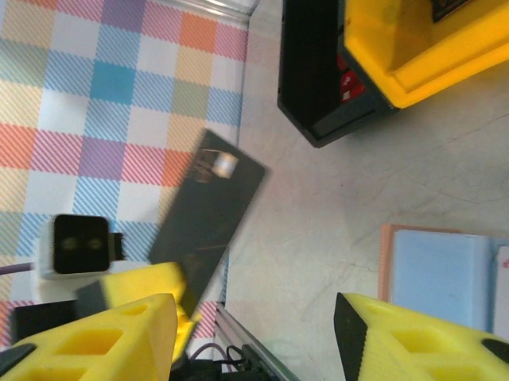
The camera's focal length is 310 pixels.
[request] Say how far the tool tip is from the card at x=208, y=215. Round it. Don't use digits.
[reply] seven centimetres
